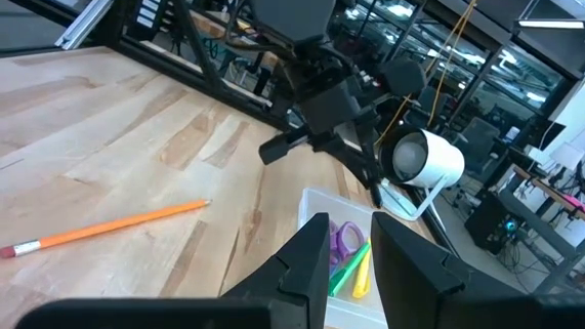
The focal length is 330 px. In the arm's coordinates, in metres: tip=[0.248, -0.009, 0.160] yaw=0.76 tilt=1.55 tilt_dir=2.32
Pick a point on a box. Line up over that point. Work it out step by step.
Box: at (353, 315)
Going straight down, the gripper lands: below the picture
Error right in the picture ≈ 0.087 m
Error up in the picture ≈ 0.138 m
Picture right, in the arm's axes = (cos(yaw), sin(yaw)) = (cos(0.76), sin(0.76)) = (0.725, 0.689)
Picture up, in the arm's axes = (-sin(yaw), cos(yaw)) = (-0.689, 0.725)
Move = error right × picture right + error up × picture up = 0.087 × (0.725, 0.689) + 0.138 × (-0.689, 0.725) = (-0.032, 0.160) m
New position = tip + move = (0.248, -0.009) + (-0.032, 0.160) = (0.216, 0.151) m
Length of the move = √((-0.032)² + 0.160²) = 0.163 m
Lined up to begin with (within 0.02 m)? 0.163 ≥ 0.02, so no
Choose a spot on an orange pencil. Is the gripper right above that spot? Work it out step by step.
Orange pencil: at (26, 247)
Going straight down, the gripper lands: below the picture
Error right in the picture ≈ -0.170 m
Error up in the picture ≈ 0.105 m
Picture right, in the arm's axes = (cos(yaw), sin(yaw)) = (cos(0.76), sin(0.76)) = (0.725, 0.689)
Picture up, in the arm's axes = (-sin(yaw), cos(yaw)) = (-0.689, 0.725)
Move = error right × picture right + error up × picture up = -0.170 × (0.725, 0.689) + 0.105 × (-0.689, 0.725) = (-0.196, -0.041) m
New position = tip + move = (0.248, -0.009) + (-0.196, -0.041) = (0.052, -0.050) m
Length of the move = √((-0.196)² + (-0.041)²) = 0.200 m
Lined up (within 0.02 m)? 0.200 ≥ 0.02, so no
